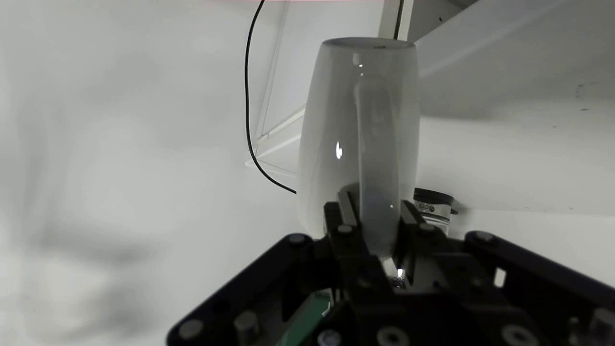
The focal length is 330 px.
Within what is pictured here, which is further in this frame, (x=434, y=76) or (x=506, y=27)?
(x=434, y=76)

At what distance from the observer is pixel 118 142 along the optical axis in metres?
0.782

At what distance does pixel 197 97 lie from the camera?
0.843 meters

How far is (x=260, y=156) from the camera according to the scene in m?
0.758

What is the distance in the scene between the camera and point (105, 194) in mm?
773

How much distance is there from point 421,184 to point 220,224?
1.654ft

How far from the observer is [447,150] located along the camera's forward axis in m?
0.412

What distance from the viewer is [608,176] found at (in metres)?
0.375

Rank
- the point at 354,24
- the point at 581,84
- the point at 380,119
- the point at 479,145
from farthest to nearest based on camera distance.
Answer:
the point at 354,24 > the point at 479,145 > the point at 581,84 > the point at 380,119

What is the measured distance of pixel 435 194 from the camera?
71.1 cm

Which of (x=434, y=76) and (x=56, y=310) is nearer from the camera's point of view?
(x=434, y=76)

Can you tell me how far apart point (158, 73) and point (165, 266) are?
0.477 m

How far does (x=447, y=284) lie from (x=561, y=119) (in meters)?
0.257

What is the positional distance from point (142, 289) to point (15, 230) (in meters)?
0.294

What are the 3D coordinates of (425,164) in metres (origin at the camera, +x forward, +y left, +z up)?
(0.500, -0.187, 0.012)

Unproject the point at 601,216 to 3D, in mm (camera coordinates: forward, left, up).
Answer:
(583, -529, -77)

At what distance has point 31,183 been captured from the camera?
72.5cm
